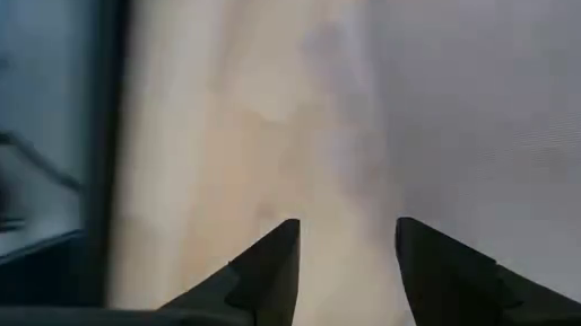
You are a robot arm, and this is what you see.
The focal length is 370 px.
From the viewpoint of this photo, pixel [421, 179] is 0.141 m away.
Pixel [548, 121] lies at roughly 0.113 m from the camera.
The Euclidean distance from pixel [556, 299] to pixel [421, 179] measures 0.085 m.
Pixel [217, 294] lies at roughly 0.062 m from the camera.
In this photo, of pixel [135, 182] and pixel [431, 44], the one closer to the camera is pixel [431, 44].
